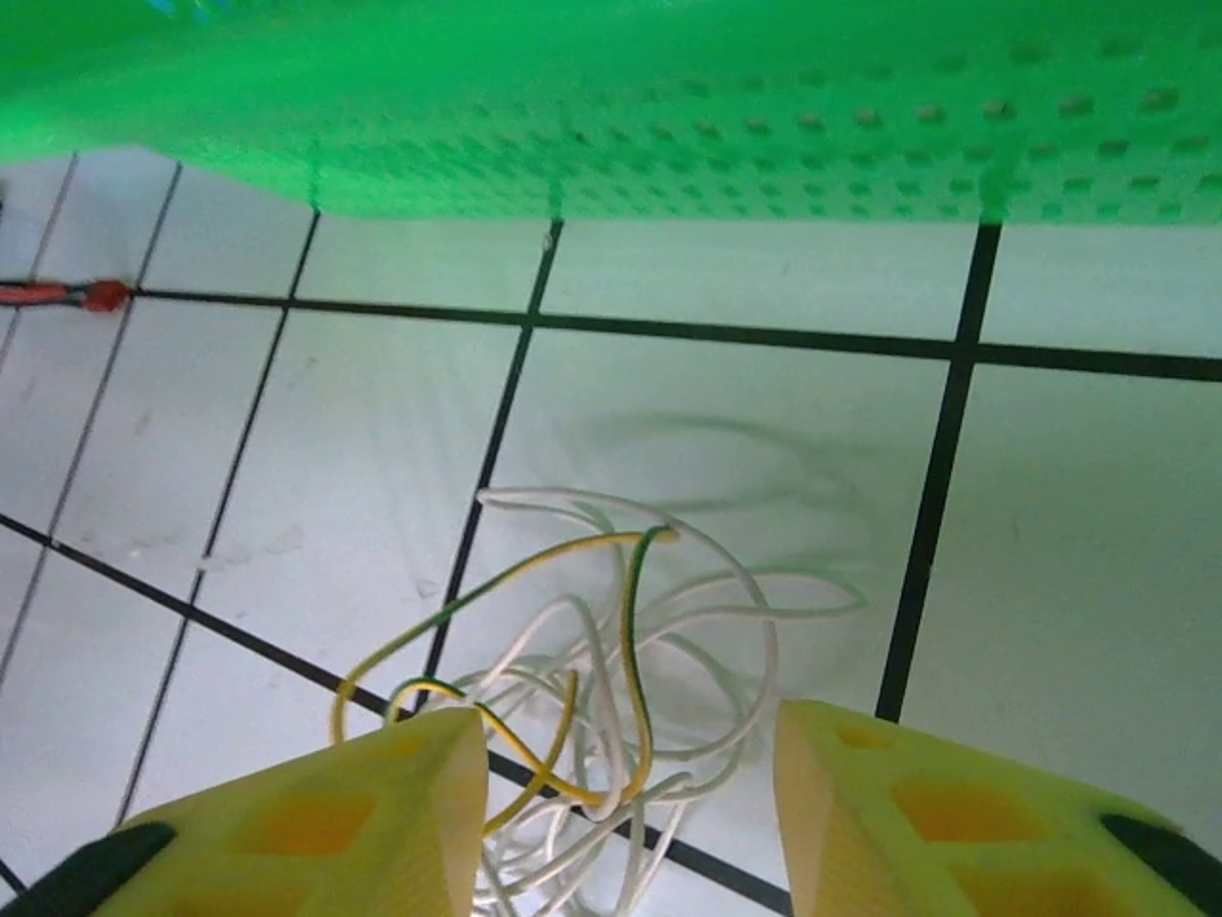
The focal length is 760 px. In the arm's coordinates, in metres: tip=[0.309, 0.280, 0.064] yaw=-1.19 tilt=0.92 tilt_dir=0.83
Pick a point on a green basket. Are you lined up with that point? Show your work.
Green basket: at (850, 109)
Going straight down, the gripper lands at: (766, 738)
Offset right in the picture ≈ 0.038 m
Offset up in the picture ≈ 0.073 m
Picture right, in the arm's axes = (cos(yaw), sin(yaw)) = (cos(-1.19), sin(-1.19)) = (0.372, -0.928)
Picture up, in the arm's axes = (-sin(yaw), cos(yaw)) = (0.928, 0.372)
Move = offset right * picture right + offset up * picture up = 0.038 * (0.372, -0.928) + 0.073 * (0.928, 0.372) = (0.082, -0.008) m
Target = tip + move = (0.309, 0.280) + (0.082, -0.008) = (0.391, 0.272) m
Length of the move = sqrt(0.082^2 + (-0.008)^2) = 0.082 m
Lined up (within 0.02 m)? 0.082 >= 0.02, so no
